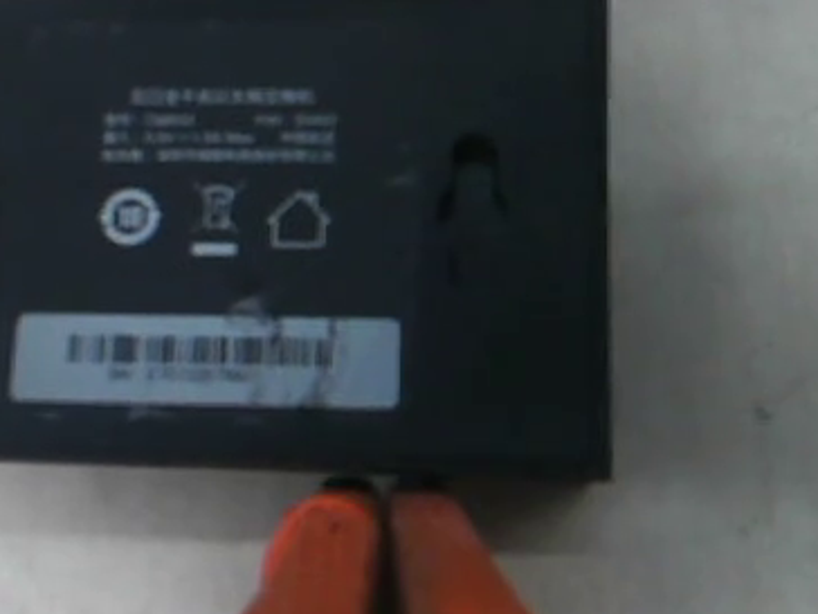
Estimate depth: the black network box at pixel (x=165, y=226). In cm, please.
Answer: 10.7 centimeters
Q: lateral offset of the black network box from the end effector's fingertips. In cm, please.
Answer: 2.2 centimeters left
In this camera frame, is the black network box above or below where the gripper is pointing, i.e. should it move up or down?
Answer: Up
